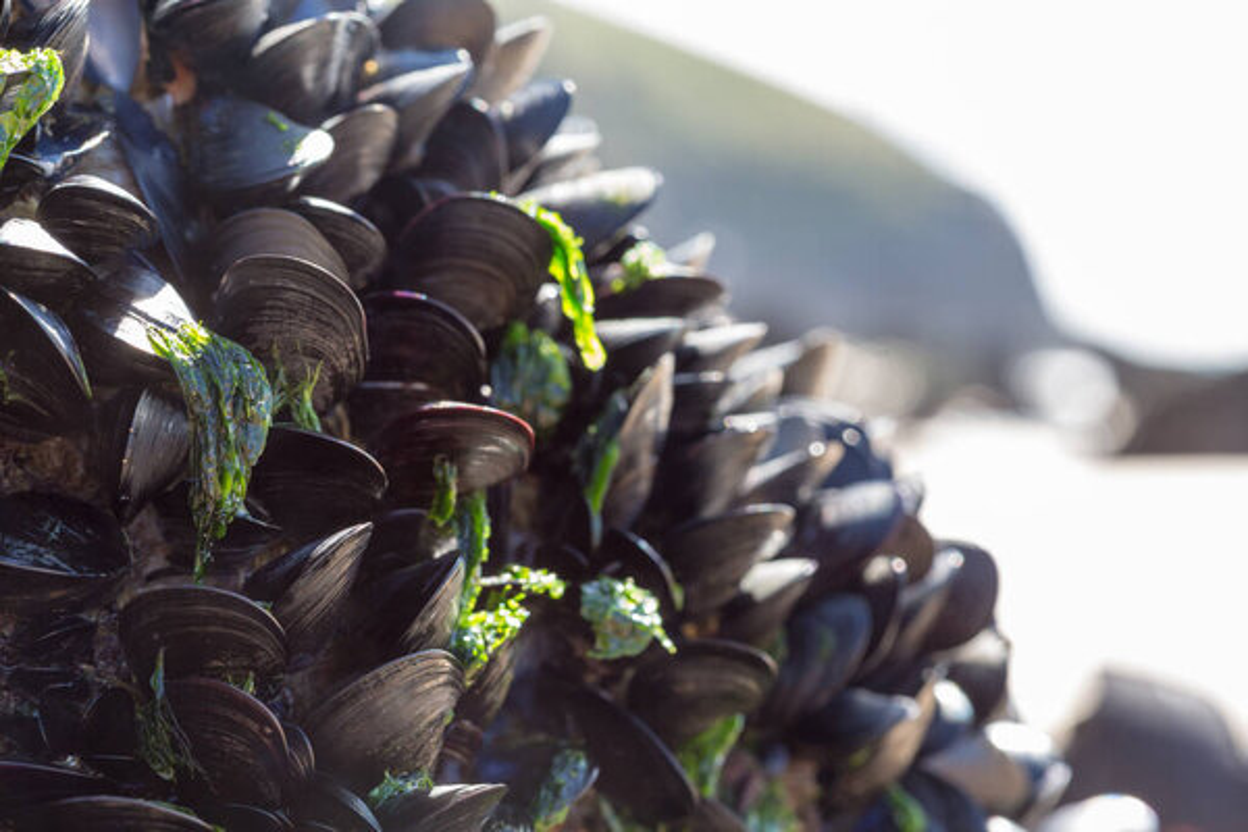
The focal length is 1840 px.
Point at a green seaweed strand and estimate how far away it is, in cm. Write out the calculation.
Pixel: (217, 423)
Endpoints: (202, 325), (202, 575)
Span in pixels = 575 − 325 = 250 px
True span ≈ 6.1 cm
Distance = focal length × true span ÷ span in pixels = 1840 × 6.1 ÷ 250 = 44.9 cm
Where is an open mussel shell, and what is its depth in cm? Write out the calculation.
Pixel: (639, 448)
Endpoints: (616, 527), (666, 356)
Span in pixels = √((666 − 616)² + (527 − 356)²) = 178 px
True span ≈ 5.3 cm
Distance = focal length × true span ÷ span in pixels = 1840 × 5.3 ÷ 178 = 54.8 cm
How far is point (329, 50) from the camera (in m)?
0.522
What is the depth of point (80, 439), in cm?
46.6
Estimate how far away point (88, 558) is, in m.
0.448
